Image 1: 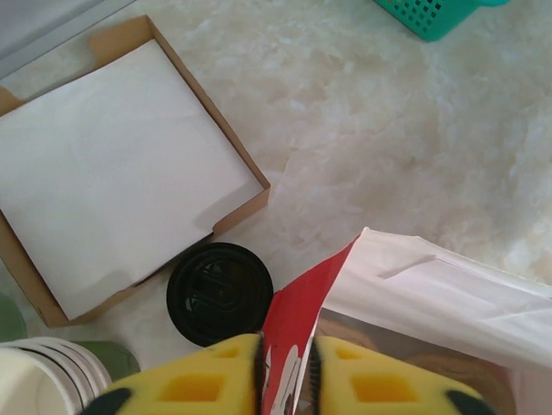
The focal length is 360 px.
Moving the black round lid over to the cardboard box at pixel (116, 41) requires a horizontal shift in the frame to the left.
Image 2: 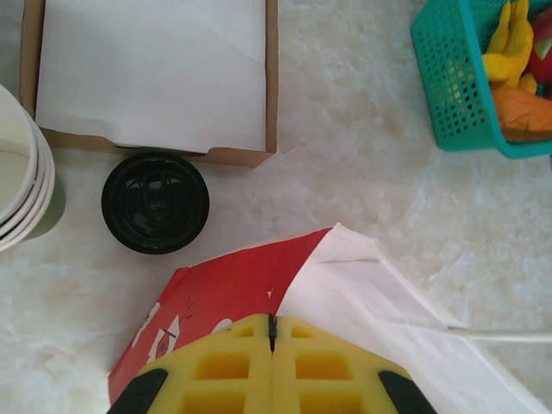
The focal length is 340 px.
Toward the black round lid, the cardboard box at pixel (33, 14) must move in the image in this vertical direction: down.
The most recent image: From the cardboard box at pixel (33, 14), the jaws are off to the right as seen in the photo.
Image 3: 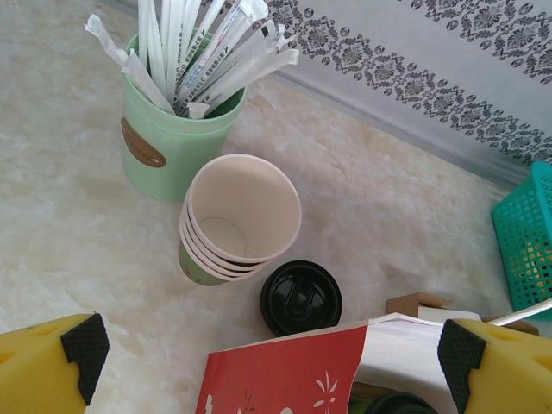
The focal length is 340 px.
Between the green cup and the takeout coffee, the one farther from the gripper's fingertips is the takeout coffee.
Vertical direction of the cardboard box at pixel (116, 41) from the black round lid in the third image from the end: up
